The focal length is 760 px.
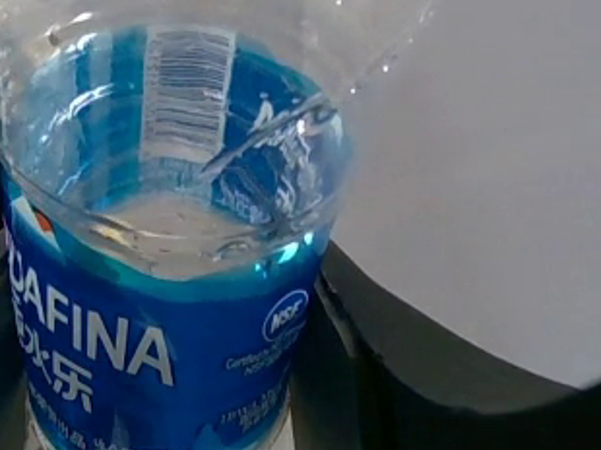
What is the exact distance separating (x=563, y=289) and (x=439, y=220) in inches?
2.89

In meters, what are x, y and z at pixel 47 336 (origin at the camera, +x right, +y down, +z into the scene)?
(-0.033, 0.015, 0.098)

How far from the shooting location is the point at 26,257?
0.306ft

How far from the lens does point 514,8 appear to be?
43.0 centimetres

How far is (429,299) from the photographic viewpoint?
45.4cm

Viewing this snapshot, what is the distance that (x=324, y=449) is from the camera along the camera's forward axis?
10.4 centimetres

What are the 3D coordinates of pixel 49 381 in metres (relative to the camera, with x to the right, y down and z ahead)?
(-0.035, 0.022, 0.104)

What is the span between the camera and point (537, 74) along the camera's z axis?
16.86 inches

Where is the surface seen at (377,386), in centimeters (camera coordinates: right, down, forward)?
(0.7, 1.6, 7.8)

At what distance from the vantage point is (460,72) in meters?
0.441

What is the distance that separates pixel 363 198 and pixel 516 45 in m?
0.122

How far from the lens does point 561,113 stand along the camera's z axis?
426mm

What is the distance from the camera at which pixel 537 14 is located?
1.399 ft

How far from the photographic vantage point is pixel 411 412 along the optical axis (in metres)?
0.065
